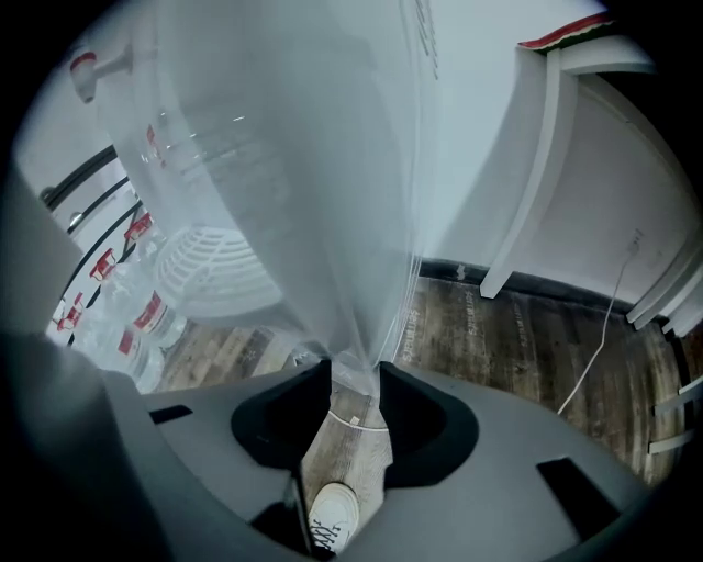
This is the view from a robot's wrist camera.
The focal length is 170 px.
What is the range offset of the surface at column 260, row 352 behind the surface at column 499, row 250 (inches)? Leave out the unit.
2.7

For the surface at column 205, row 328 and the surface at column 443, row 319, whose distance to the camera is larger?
surface at column 205, row 328

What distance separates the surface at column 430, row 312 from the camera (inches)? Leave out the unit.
20.7

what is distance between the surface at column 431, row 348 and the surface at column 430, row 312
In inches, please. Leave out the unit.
4.9

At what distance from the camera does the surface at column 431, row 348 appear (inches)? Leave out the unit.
17.8

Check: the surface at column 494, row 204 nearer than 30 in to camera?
Yes.

